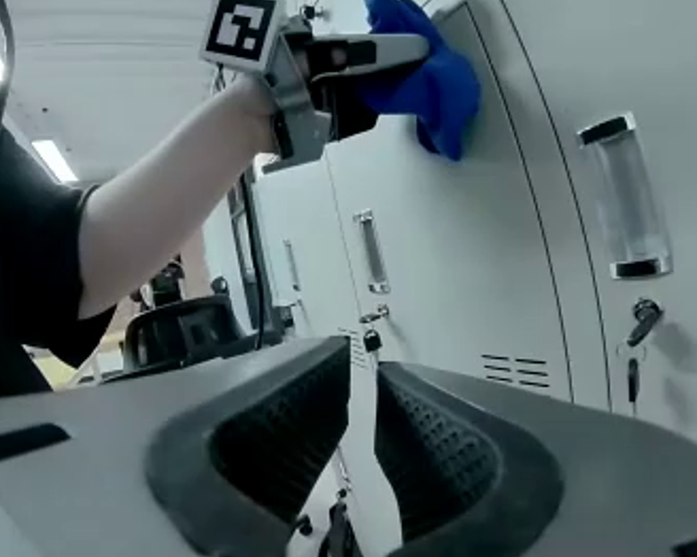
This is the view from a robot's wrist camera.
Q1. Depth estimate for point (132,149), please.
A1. 121.1 in

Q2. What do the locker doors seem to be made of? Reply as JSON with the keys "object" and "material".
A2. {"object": "locker doors", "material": "painted metal"}

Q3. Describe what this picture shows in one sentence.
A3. Seen from behind a gripper's two dark textured fingertips, a person's arm with another gripper device holds a blue cloth up against pale metal lockers that have handles and keys in their locks.

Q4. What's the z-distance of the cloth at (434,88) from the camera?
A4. 9.2 in

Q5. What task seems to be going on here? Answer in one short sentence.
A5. Someone seems to be wiping a locker door with a cloth.

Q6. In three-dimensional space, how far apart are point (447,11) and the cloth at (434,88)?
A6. 3.5 in

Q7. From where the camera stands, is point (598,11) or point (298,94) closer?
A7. Point (598,11)

